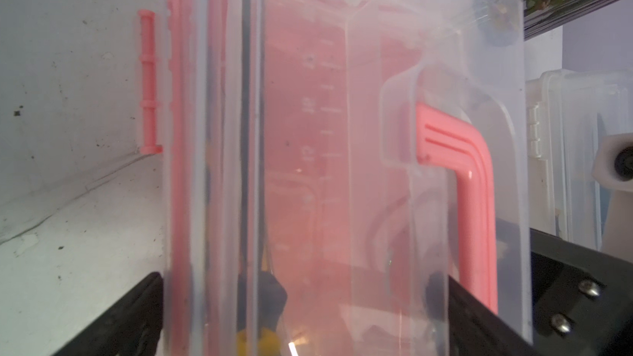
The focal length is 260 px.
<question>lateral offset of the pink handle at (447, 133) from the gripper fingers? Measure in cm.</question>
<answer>5.4 right</answer>
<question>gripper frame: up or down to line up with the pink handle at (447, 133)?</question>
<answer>up</answer>
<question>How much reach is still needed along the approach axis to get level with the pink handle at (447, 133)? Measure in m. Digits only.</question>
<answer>0.022</answer>
